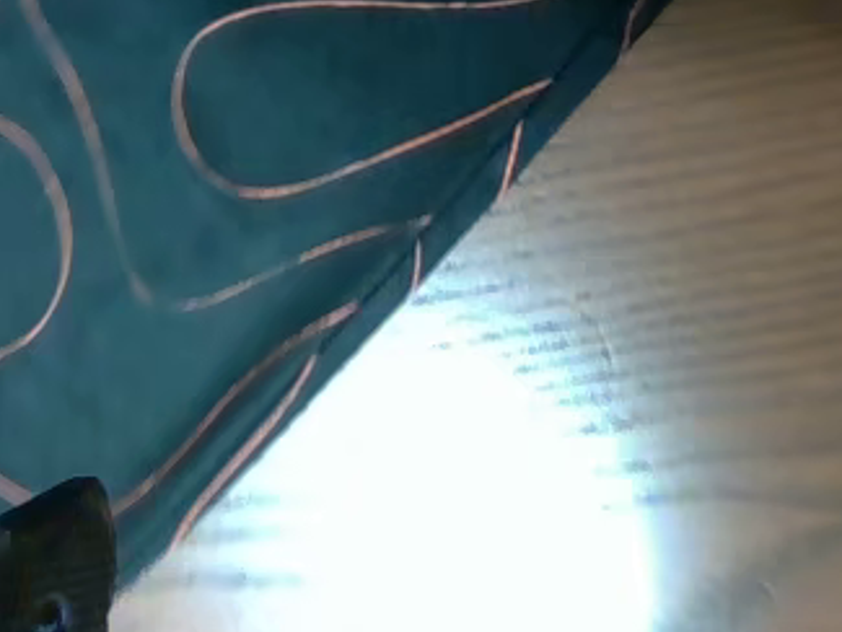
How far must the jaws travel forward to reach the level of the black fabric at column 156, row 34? About 95 millimeters along the axis.
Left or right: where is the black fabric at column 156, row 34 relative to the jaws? Left for the black fabric at column 156, row 34.
